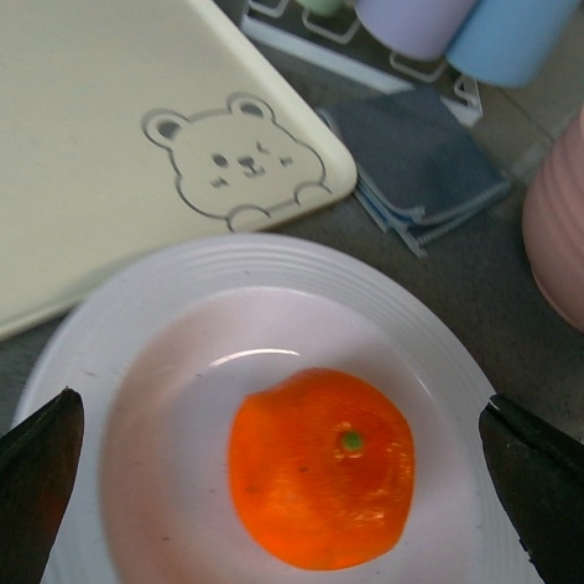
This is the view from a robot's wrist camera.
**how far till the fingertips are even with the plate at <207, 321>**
roughly 110mm

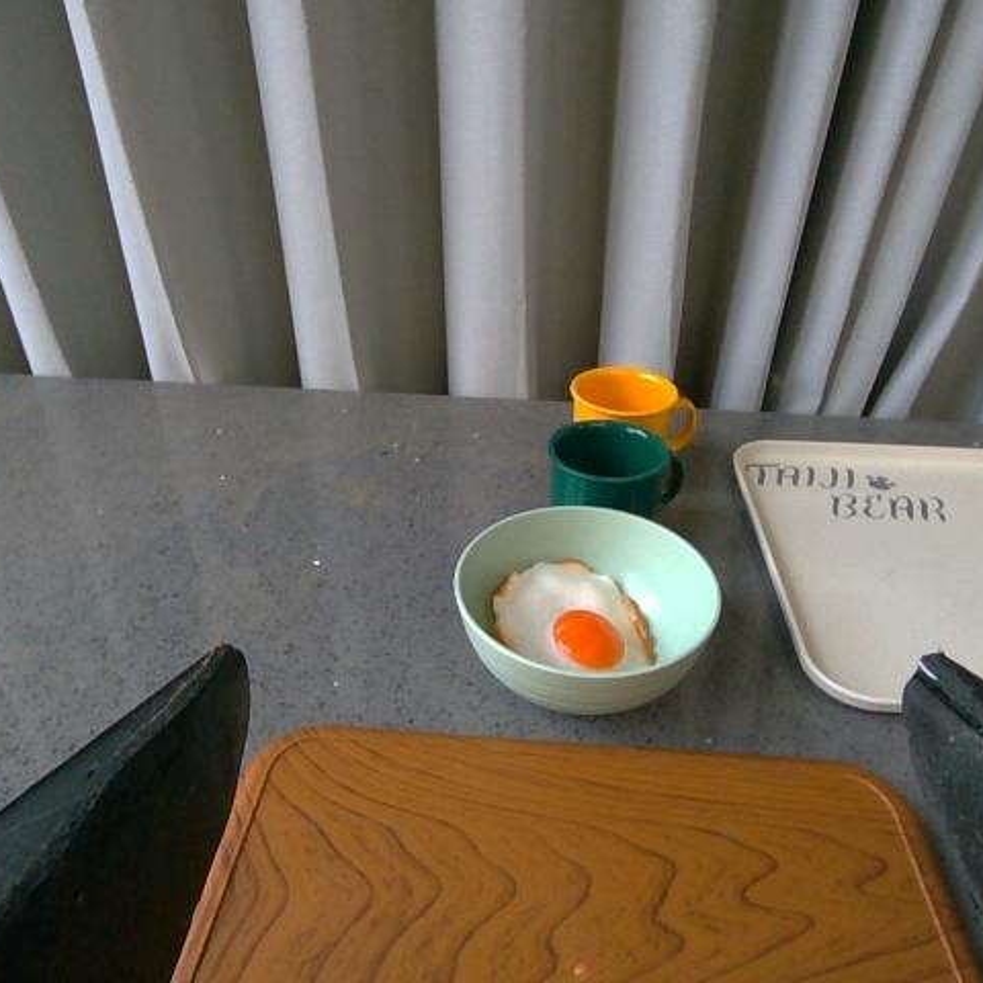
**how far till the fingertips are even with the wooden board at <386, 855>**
roughly 132mm

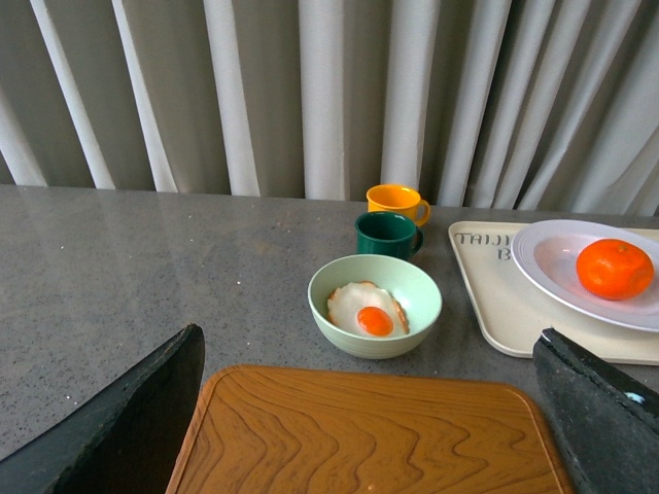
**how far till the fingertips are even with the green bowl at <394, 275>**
roughly 301mm

